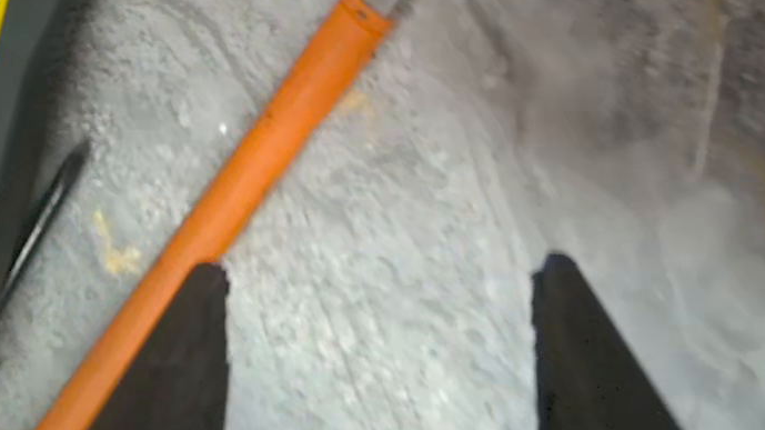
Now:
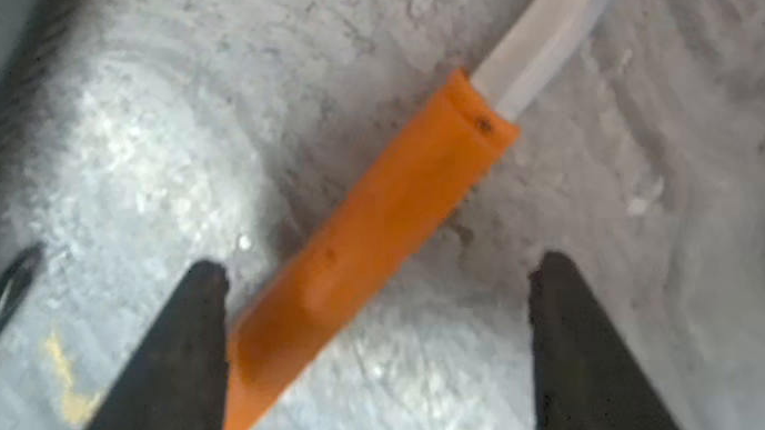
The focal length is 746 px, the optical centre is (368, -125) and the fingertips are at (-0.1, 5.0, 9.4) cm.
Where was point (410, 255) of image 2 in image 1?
[332, 128]
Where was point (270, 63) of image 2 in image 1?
out of view
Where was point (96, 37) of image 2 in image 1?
out of view
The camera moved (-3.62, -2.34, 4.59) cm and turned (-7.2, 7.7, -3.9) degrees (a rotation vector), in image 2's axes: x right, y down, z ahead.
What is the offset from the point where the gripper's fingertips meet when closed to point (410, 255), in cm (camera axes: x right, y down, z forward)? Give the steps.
Same point in image 1: (332, 128)
Lens distortion: small
Corrected for the turn = (332, 128) rotated by (7.2, -7.7, 3.9) degrees = (219, 24)
Shift in y = 24 - 255 = -231 px
Pixels from centre = 24 - (-125) = 149 px
Depth = (focal length · move down - pixels from centre · move ahead) / shift = (746 · (-2.34) - 149 · 4.59) / (-231) = (-1745.64 - 683.91) / (-231) = -2429.55 / (-231) = 10.5 cm
Right of the camera ≈ 0.6 cm
Down from the camera ≈ 5.0 cm
Offset = (right, down, depth) - fingertips = (0.6, 5.0, 10.5) - (-0.1, 5.0, 9.4) = (0.7, 0.0, 1.1) cm
Between the fingers? maybe
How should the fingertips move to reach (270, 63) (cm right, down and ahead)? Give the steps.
Same point in image 1: out of view, so can't triangulate
Depth by eye ≈ 10.9 cm
Right of the camera ≈ -1.4 cm
Down from the camera ≈ 2.6 cm
Offset = (right, down, depth) - fingertips = (-1.4, 2.6, 10.9) - (-0.1, 5.0, 9.4) = (-1.3, -2.4, 1.5) cm
Between the fingers? no
